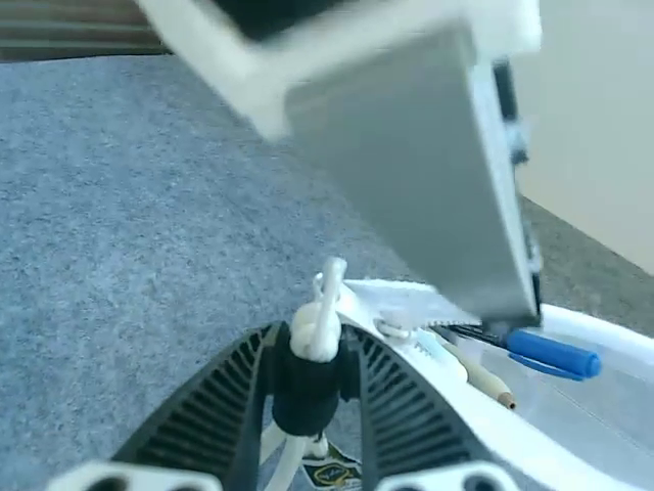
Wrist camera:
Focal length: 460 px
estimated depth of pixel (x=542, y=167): 45.9 centimeters.
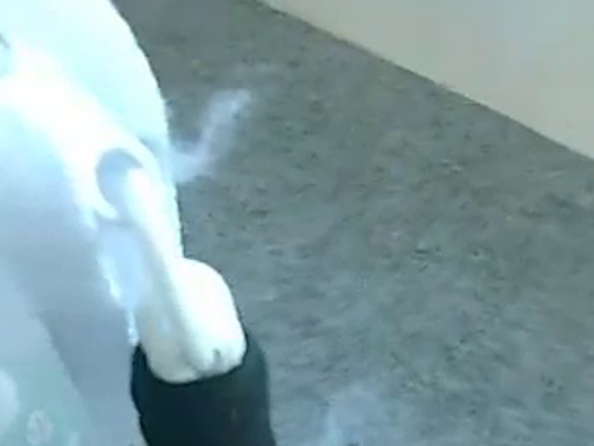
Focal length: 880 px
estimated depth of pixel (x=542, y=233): 34.2 centimeters.
